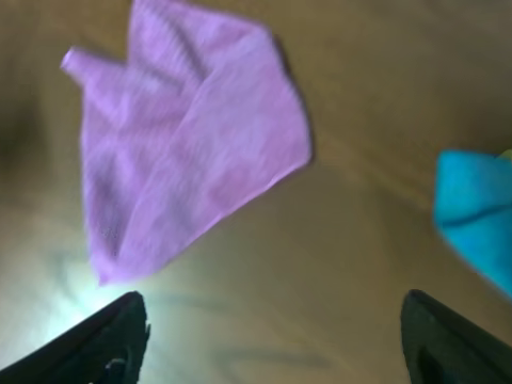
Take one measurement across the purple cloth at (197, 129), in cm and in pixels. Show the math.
Physical span ≈ 23.7 cm
Edge pixels: (83, 147), (304, 114)
Apparent span = √((304 - 83)² + (147 - 114)²) = 223 px
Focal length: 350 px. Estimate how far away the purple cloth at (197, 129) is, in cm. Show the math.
Depth = focal length × physical span / apparent span = 350 × 23.7 / 223 = 37.2 cm
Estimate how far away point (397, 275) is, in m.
0.356
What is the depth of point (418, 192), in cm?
37.2
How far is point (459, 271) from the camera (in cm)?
35.9
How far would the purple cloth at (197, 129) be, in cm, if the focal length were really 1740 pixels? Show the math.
Depth = focal length × physical span / apparent span = 1740 × 23.7 / 223 = 184.9 cm
